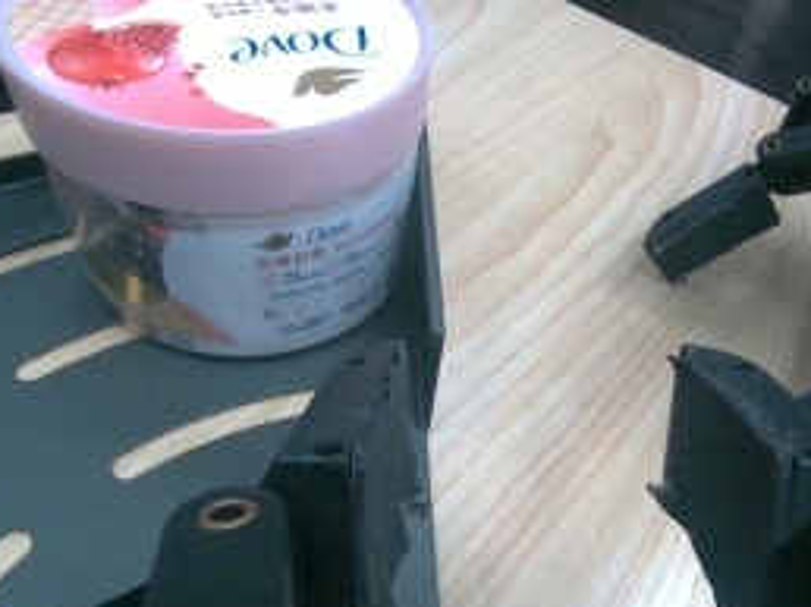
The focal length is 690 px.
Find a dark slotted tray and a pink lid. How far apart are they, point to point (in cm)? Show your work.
Dark slotted tray: at (7, 473), depth ≈ 15.6 cm
Pink lid: at (234, 105), depth ≈ 13.8 cm
Difference in the image plane ≈ 9.7 cm
Depth difference = 15.6 - 13.8 = 1.8 cm
Straight-line distance = √(difference in the image plane² + depth difference²) = √(9.7² + 1.8²) = 9.9 cm
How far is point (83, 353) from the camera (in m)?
0.179
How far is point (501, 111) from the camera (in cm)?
28.4
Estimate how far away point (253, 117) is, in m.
0.136
